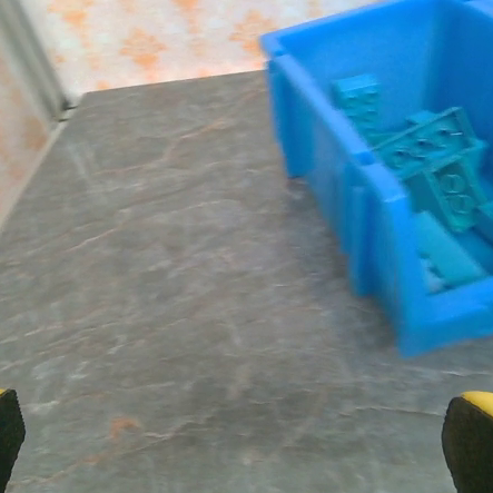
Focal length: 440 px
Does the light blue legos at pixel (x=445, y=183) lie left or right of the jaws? Right
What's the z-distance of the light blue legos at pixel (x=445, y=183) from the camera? 12.2 inches
